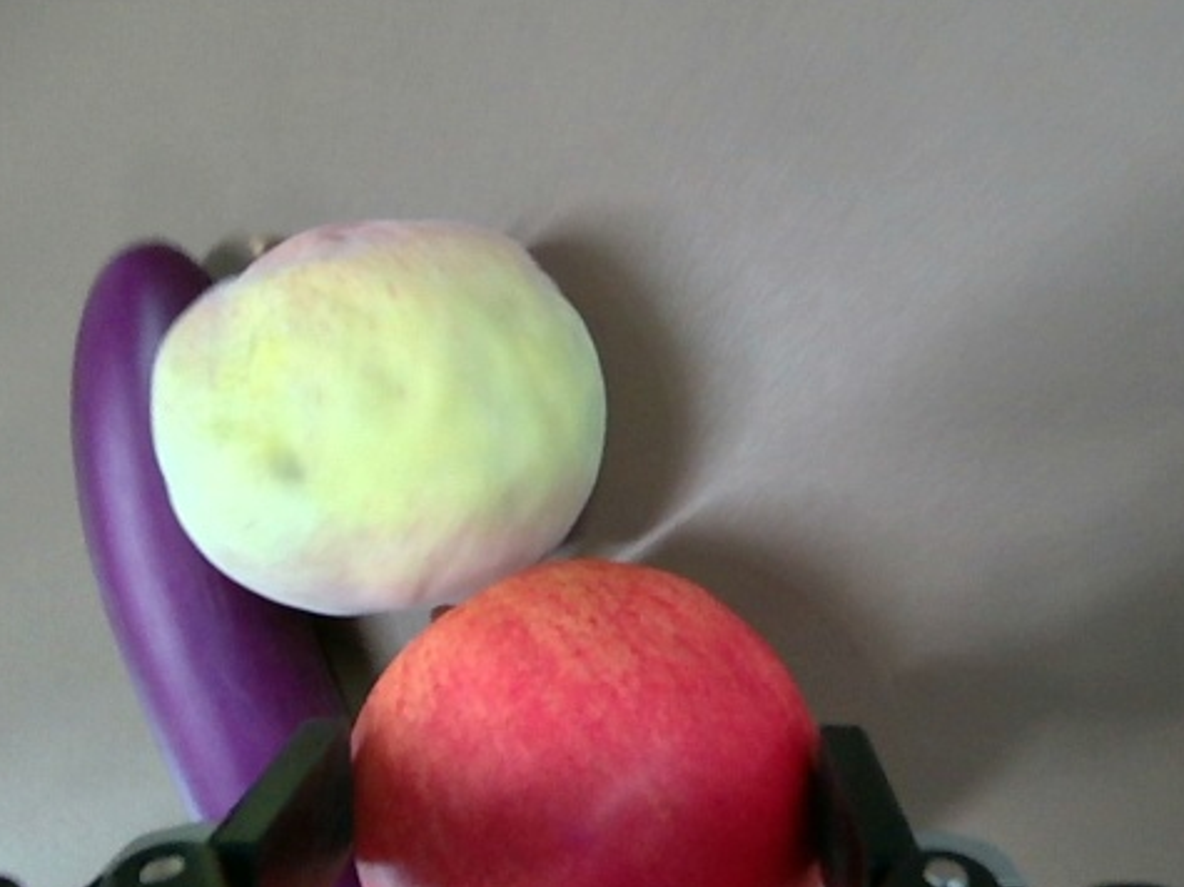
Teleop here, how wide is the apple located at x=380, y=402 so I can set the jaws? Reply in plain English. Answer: It's about 7.8 cm across.
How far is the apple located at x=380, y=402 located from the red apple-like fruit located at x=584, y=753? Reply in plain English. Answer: It comes to 6.4 cm.
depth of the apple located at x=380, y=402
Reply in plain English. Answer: That's 15.5 cm.
